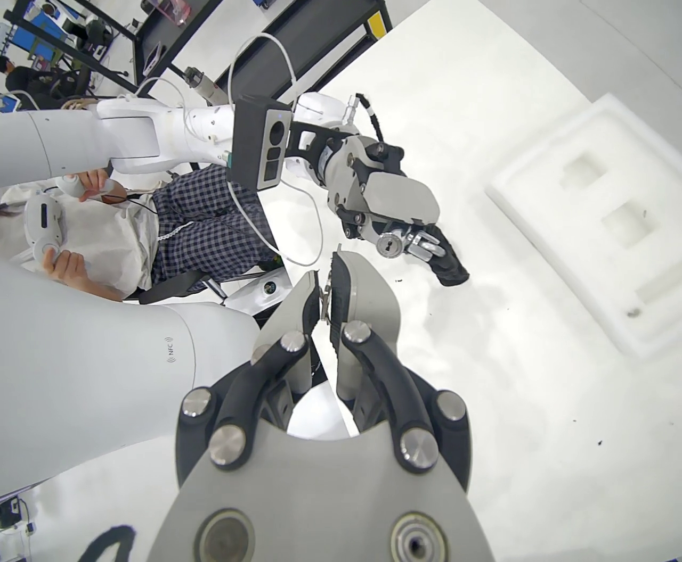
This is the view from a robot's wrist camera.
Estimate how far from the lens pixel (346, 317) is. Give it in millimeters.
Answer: ~99 millimeters.
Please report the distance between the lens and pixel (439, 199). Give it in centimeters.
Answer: ~44.3 centimeters.
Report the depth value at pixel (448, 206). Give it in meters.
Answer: ~0.435 meters.
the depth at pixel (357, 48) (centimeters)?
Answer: ~118.3 centimeters.
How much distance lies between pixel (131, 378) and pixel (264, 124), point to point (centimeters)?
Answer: ~34.2 centimeters.
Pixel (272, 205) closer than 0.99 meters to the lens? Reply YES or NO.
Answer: YES.
